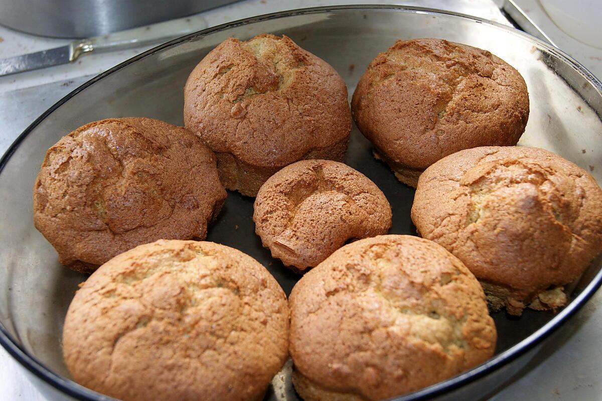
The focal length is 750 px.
1. Is the cracked cake crust @ 386,319 more than 0.1 m wide, edge to edge?
no
2. Please give distance of the knife handle @ 138,36 from the small round cake @ 178,325. A rough figure will do.
Looks like 0.28 m.
3. What is the depth value of the knife handle? A rough figure will do.
I'd estimate 0.51 m.
4. longest dimension the small round cake @ 178,325
A rough figure will do.
0.09 m, roughly.
